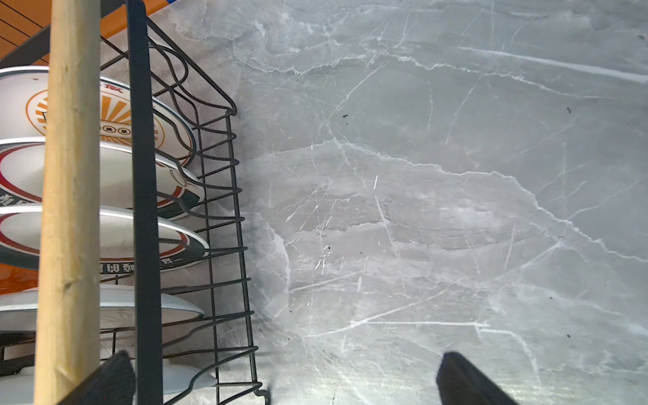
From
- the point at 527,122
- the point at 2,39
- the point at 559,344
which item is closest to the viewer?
the point at 559,344

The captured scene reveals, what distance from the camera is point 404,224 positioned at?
0.26m

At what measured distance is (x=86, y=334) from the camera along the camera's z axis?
0.09 meters

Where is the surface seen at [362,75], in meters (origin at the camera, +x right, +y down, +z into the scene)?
(0.035, -0.114, 0.293)

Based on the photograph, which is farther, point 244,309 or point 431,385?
point 244,309

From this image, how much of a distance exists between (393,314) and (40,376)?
22.0 cm

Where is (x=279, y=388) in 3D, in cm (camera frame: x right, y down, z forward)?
(-4.1, 15.4, 26.8)

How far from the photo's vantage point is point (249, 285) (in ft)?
0.96

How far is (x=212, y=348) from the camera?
29.2cm

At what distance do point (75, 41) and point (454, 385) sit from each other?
0.18 metres

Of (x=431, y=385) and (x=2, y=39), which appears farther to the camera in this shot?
(x=2, y=39)

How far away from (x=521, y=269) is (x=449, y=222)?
0.175 ft

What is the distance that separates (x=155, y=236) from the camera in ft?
0.48

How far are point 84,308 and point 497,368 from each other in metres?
0.25

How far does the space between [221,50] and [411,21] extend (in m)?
0.22

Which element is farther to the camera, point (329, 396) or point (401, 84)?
point (401, 84)

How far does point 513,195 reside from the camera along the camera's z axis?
0.24m

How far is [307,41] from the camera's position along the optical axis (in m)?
0.32

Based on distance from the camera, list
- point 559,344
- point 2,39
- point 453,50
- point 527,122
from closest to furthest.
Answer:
1. point 559,344
2. point 527,122
3. point 453,50
4. point 2,39

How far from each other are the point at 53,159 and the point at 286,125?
224mm

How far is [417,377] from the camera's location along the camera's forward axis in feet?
0.78

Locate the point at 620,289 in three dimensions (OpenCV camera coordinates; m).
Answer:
(0.186, 0.051, 0.216)

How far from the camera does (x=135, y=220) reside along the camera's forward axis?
0.470ft
